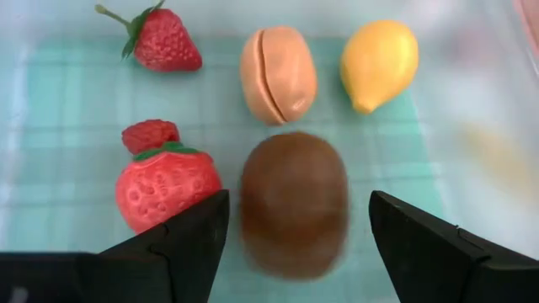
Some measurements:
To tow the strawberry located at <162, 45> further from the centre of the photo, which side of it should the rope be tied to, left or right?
left
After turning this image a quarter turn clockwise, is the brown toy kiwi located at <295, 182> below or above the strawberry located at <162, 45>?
below
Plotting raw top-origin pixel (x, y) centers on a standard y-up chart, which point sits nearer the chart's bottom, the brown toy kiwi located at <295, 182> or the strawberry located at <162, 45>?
the strawberry
